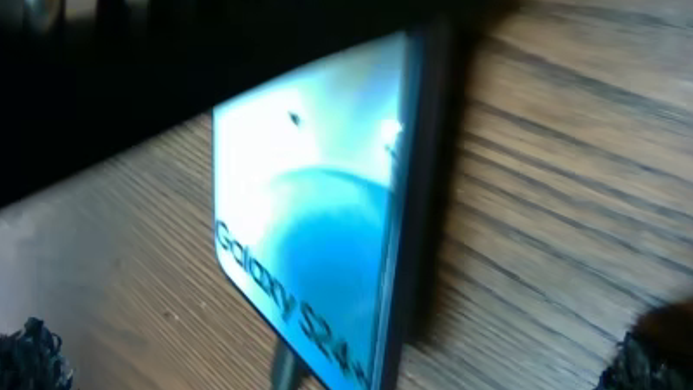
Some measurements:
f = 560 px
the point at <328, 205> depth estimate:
11.7 centimeters
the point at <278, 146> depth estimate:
12.6 centimeters
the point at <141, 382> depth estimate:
25.8 centimeters
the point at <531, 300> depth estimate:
11.3 centimeters
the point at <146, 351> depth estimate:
24.5 centimeters
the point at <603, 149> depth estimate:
9.5 centimeters
